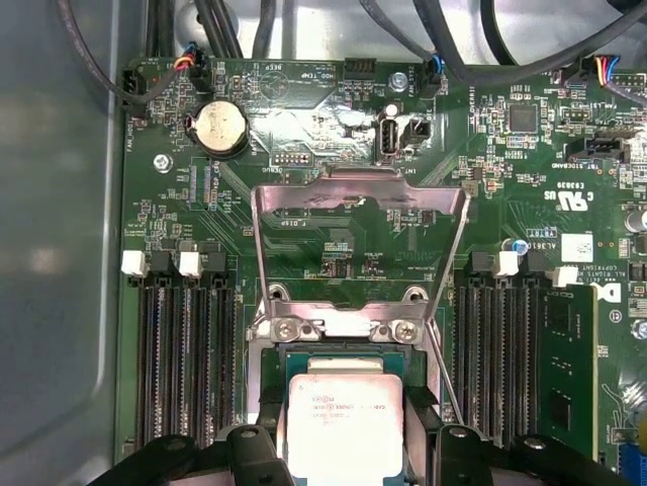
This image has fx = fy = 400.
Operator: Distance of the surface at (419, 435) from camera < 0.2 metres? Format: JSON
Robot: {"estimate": true}
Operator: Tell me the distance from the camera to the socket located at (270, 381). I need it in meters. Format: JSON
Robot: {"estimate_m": 0.158}
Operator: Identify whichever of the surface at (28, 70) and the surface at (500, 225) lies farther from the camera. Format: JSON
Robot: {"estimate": "surface at (500, 225)"}
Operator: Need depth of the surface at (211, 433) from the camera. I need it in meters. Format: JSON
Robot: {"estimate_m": 0.158}
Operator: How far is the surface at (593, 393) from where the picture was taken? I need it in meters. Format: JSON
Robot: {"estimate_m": 0.129}
